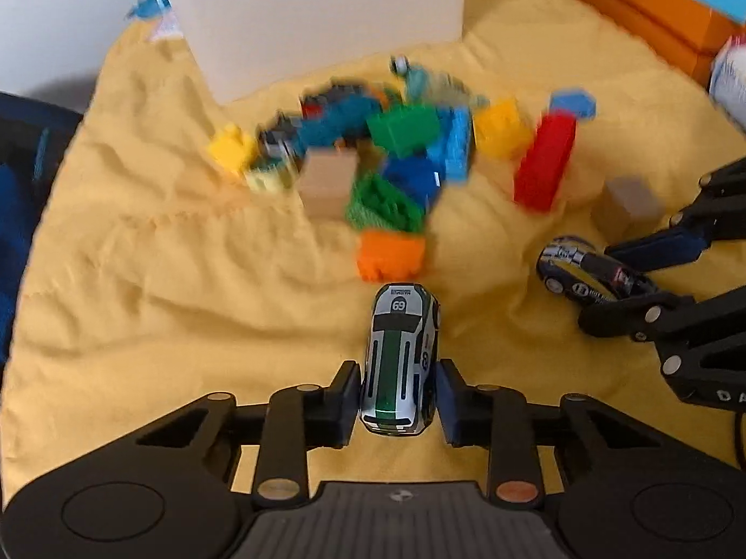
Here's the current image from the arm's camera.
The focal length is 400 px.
<question>Camera-to-orange box at pixel (386, 254) range? (Unit: centimeters)</question>
<answer>Approximately 18.4 cm.</answer>
<question>How wide is the green square brick at pixel (401, 130) from the gripper's point of view? (Unit: centimeters)</question>
<answer>Approximately 3.9 cm.</answer>
<question>depth of the green square brick at pixel (401, 130)
(Unit: centimeters)</question>
<answer>Approximately 21.2 cm.</answer>
